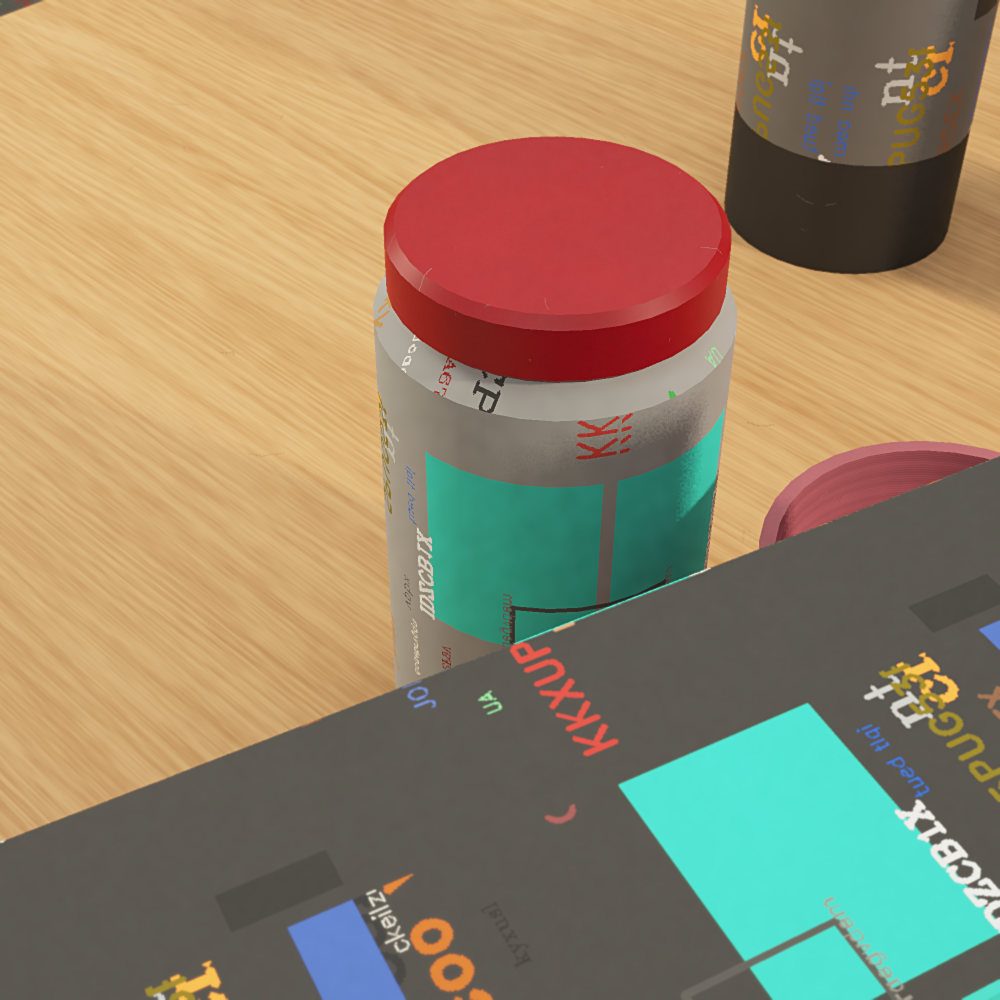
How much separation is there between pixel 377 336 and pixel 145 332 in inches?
8.19

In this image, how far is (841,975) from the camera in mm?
153

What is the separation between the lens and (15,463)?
45.4 cm

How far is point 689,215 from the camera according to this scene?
306mm

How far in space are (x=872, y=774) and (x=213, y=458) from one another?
31.2 cm

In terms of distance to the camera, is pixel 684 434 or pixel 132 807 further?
pixel 684 434

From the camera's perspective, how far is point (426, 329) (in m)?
0.29

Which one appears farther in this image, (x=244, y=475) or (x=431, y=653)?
(x=244, y=475)

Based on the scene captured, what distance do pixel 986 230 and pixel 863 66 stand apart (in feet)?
0.32

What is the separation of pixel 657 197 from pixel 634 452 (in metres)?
0.05

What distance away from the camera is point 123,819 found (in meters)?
0.17

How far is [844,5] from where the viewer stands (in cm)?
46.6

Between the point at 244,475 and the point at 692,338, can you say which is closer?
the point at 692,338

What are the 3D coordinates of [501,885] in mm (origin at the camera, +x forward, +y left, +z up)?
(160, 0, -38)

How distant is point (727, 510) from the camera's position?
17.32 inches

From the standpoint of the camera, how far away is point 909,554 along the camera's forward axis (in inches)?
7.70

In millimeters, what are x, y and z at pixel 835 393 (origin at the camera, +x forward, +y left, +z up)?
(478, -99, 32)
